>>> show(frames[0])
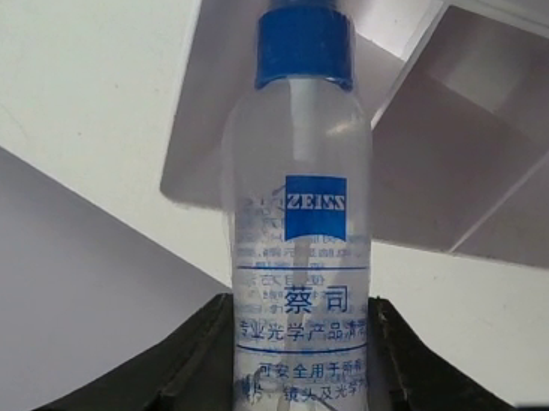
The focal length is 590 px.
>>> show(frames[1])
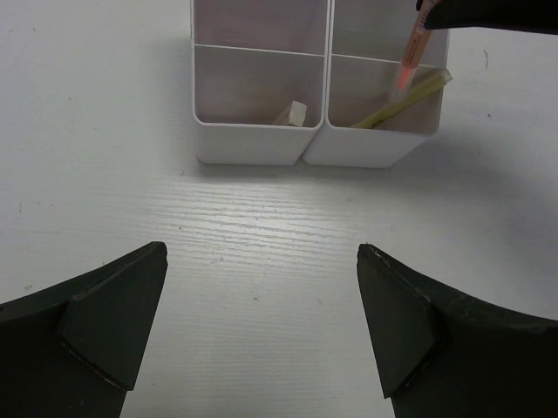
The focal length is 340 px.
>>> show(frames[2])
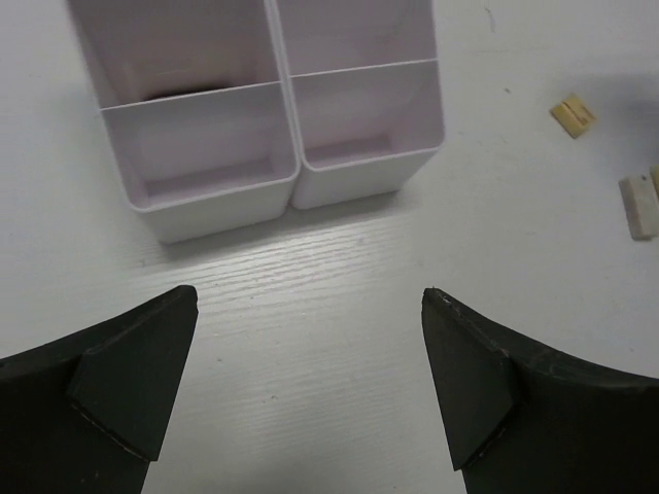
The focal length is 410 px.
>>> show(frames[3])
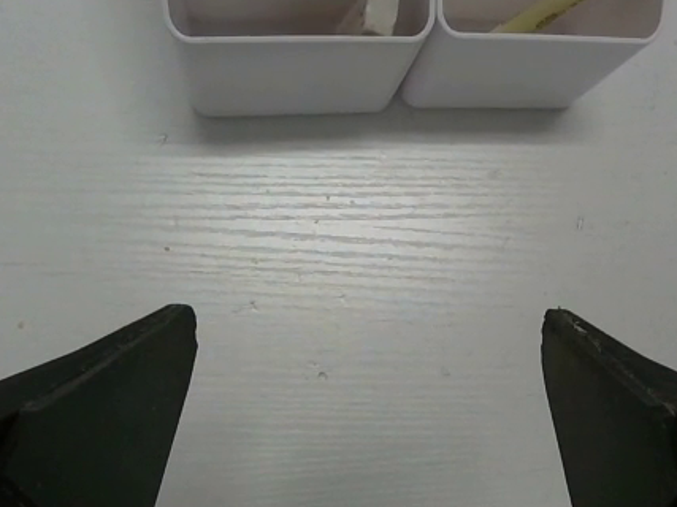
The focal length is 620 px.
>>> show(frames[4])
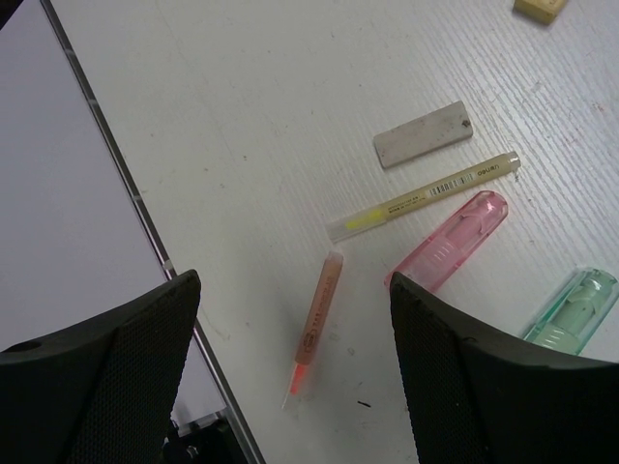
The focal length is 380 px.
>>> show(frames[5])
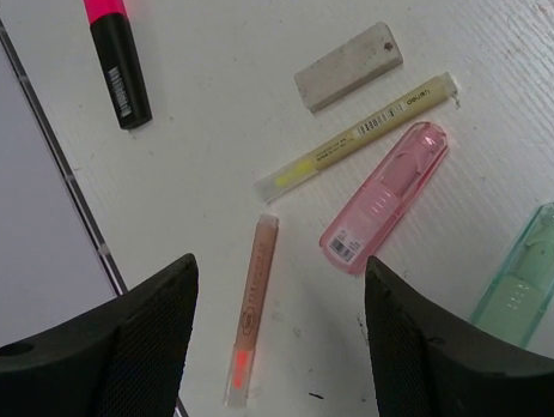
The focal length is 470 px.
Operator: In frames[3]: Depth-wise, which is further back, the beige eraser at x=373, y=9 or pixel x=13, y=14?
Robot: Pixel x=13, y=14.
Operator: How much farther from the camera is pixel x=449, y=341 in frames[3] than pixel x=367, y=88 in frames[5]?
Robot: 1.4 in.
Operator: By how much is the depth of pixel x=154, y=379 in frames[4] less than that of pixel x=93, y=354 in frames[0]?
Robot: 13.6 in.
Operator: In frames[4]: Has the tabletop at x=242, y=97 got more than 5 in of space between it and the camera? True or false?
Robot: True.
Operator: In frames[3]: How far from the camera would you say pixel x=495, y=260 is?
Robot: ~11.3 in.
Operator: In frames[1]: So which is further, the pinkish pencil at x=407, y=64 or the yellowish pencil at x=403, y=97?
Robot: The yellowish pencil.
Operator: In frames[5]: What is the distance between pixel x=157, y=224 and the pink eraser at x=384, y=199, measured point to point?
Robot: ~6.4 in.
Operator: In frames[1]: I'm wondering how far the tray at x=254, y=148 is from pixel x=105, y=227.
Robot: ~5.3 in.
